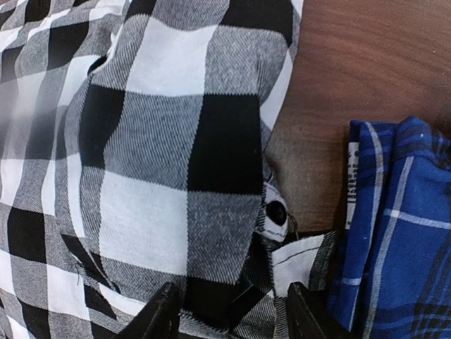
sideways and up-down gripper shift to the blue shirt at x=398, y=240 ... right 7.4 cm and up 2.4 cm
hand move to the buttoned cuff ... right 2.1 cm, up 2.4 cm and forward 3.0 cm
